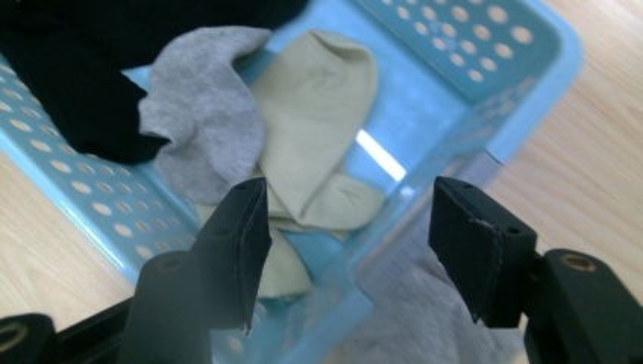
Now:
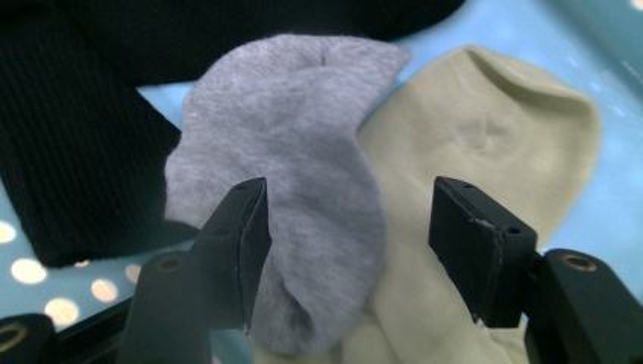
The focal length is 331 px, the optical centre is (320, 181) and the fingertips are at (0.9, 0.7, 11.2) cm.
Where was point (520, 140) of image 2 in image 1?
[343, 77]
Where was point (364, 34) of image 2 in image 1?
[244, 24]
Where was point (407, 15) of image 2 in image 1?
[274, 15]
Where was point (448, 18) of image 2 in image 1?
[300, 16]
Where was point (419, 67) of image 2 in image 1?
[286, 44]
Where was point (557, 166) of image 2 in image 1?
[363, 89]
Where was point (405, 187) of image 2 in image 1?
[282, 110]
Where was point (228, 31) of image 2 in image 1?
[169, 29]
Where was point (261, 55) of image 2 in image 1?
[189, 39]
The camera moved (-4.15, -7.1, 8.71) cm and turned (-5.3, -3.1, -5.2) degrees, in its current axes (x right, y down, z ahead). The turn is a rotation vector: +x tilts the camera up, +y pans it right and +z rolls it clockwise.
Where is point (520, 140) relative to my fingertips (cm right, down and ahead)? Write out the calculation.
Same point in image 1: (343, 77)
Lens distortion: small
With the camera's turn undone = (343, 77) rotated by (5.3, 3.1, 5.2) degrees = (373, 45)
Parallax in x = 373 - 520 = -147 px
Pixels from centre = 373 - 320 = 53 px
Depth = (focal length * move right - pixels from centre * move ahead) / parallax = (331 * (-4.15) - 53 * 8.71) / (-147) = (-1373.65 - 461.63) / (-147) = -1835.28 / (-147) = 12.5 cm
Right of the camera = (x - centre x) * depth / focal length = (520 - 320) * 12.5 / 331 = 7.6 cm
Down from the camera = (y - centre y) * depth / focal length = (140 - 181) * 12.5 / 331 = -1.5 cm
From the fingertips = (right, down, depth) - fingertips = (7.6, -1.5, 12.5) - (0.9, 0.7, 11.2) = (6.7, -2.2, 1.3) cm
If I closed now, would that point be between the fingertips? no
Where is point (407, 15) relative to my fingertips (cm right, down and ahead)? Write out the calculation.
Same point in image 1: (274, 15)
Lens distortion: small
With the camera's turn undone = (274, 15) rotated by (5.3, 3.1, 5.2) degrees = (308, -27)
Parallax in x = 308 - 407 = -99 px
Pixels from centre = 308 - 320 = -12 px
Depth = (focal length * move right - pixels from centre * move ahead) / parallax = (331 * (-4.15) - (-12) * 8.71) / (-99) = (-1373.65 - (-104.52)) / (-99) = -1269.13 / (-99) = 12.8 cm
Right of the camera = (x - centre x) * depth / focal length = (407 - 320) * 12.8 / 331 = 3.4 cm
Down from the camera = (y - centre y) * depth / focal length = (15 - 181) * 12.8 / 331 = -6.4 cm
From the fingertips = (right, down, depth) - fingertips = (3.4, -6.4, 12.8) - (0.9, 0.7, 11.2) = (2.5, -7.1, 1.6) cm
If I closed now, would that point be between the fingertips? no
